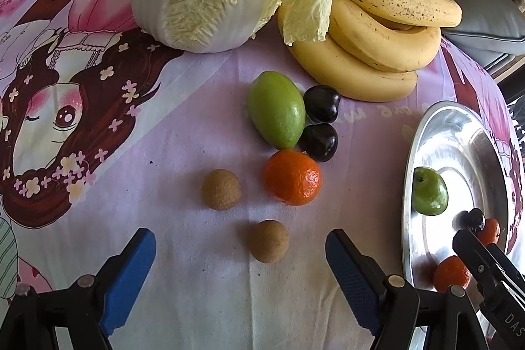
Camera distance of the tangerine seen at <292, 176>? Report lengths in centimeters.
13.8 cm
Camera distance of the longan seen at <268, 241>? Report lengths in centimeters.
13.7 cm
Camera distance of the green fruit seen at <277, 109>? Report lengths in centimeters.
14.7 cm
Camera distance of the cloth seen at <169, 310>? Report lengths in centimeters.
13.4 cm
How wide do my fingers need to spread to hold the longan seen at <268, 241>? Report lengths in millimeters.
25 mm
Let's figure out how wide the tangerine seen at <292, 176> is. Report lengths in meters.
0.038 m
